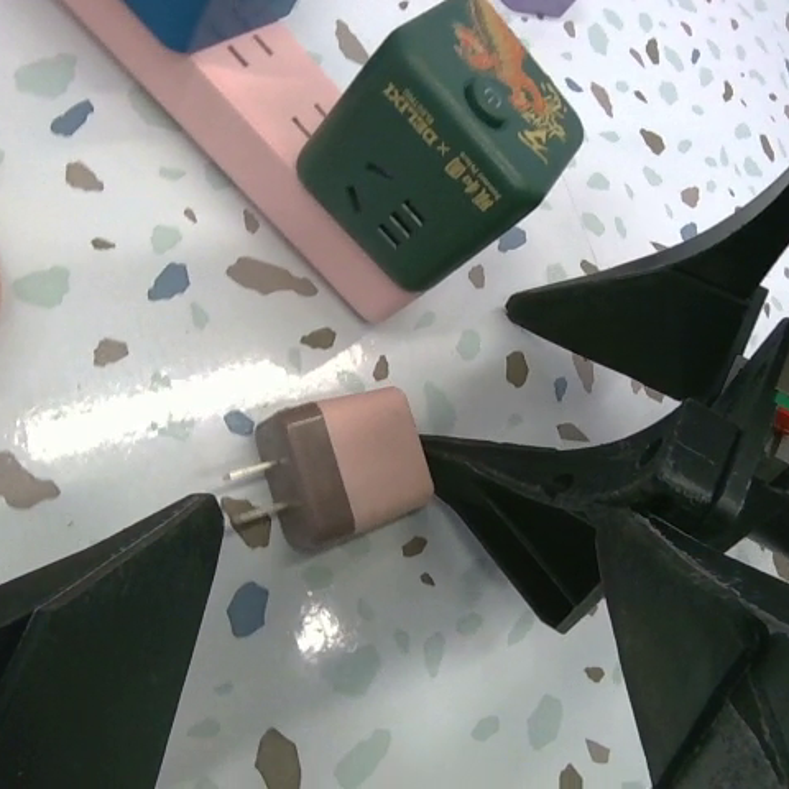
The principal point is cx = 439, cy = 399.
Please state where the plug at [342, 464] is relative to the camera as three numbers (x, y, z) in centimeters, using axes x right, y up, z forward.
[-2.9, -1.9, 18.9]
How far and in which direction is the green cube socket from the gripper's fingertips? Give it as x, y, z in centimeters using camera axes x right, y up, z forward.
[1.1, 9.1, 1.4]
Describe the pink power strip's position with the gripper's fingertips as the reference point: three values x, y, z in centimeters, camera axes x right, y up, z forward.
[-5.0, 11.7, 4.6]
